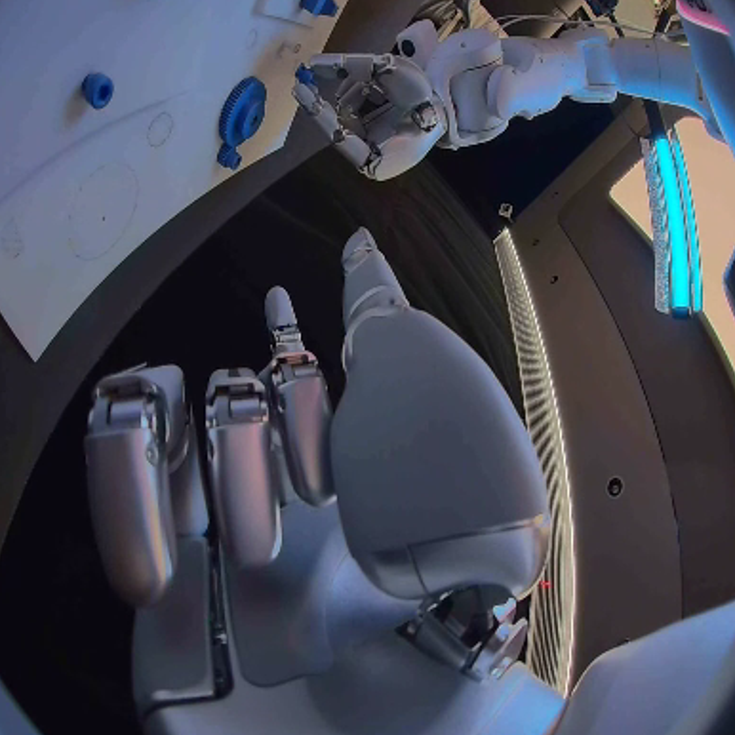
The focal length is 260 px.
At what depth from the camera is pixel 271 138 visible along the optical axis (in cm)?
26.6

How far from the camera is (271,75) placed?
0.184 metres

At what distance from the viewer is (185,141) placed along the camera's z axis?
14.7cm

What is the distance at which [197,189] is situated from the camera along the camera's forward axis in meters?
0.199

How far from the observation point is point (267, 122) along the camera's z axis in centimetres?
23.5

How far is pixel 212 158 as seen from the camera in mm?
192

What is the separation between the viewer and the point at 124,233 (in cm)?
13.8

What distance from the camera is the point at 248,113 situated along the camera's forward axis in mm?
175

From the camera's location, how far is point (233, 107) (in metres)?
0.161
